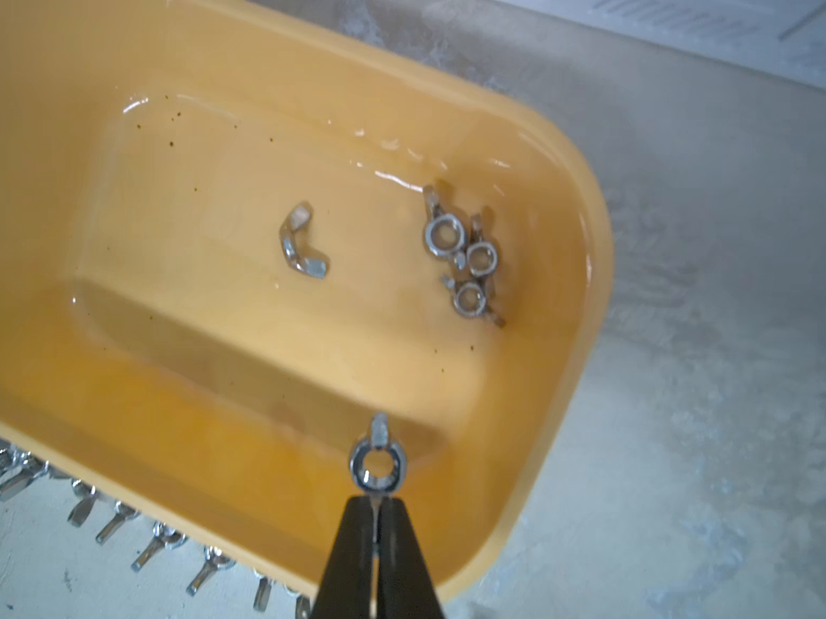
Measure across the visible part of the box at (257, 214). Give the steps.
Actual span ~ 16.5 cm
Opposite edges: (143, 512), (329, 31)
Span in pixels = sqrt((329 - 143)**2 + (512 - 31)**2) = 516 px
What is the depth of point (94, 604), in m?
0.21
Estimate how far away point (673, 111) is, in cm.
16.3
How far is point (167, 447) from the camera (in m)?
0.15
